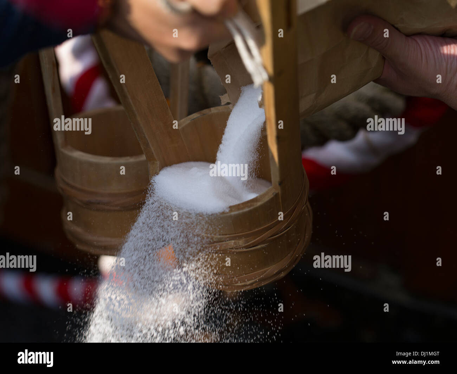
[INFO] distance between the wooden slat at (142, 98) and the wooden bucket at (96, 171): 7.4 inches.
[INFO] width of the wooden slat at (142, 98) in scene: 1.6 inches.
[INFO] the wooden slat at (142, 98) or the wooden bucket at (96, 171) farther away: The wooden bucket.
